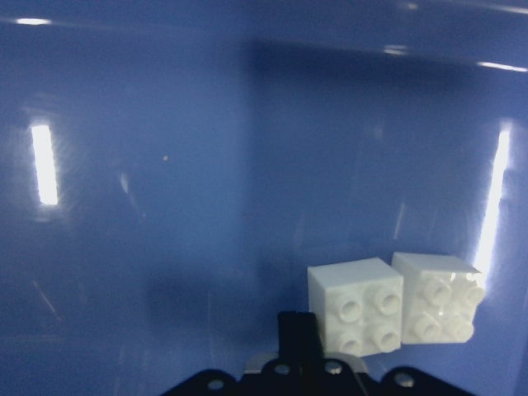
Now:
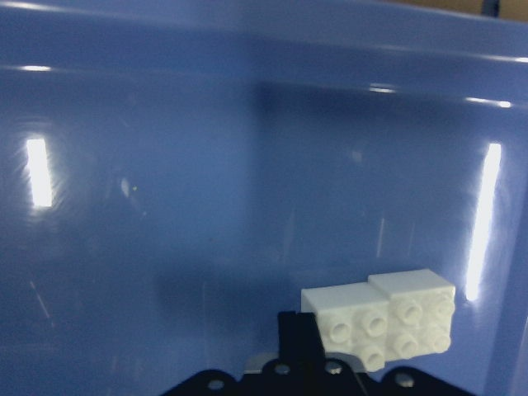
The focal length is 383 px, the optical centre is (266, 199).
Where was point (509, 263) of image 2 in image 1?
out of view
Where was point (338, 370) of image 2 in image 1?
on the gripper
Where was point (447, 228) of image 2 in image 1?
[473, 209]
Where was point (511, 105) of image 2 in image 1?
out of view
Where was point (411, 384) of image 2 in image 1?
on the gripper
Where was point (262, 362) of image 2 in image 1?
on the gripper
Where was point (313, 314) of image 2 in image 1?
on the gripper
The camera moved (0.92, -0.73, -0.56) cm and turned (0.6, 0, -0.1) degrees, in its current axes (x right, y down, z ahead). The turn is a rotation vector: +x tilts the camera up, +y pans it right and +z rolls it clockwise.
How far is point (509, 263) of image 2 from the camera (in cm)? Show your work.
Same point in image 1: out of view, so can't triangulate
Depth ≈ 19.4 cm
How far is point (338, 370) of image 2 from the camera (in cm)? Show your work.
Same point in image 1: it moves with the camera, so can't triangulate
Depth ≈ 11.1 cm
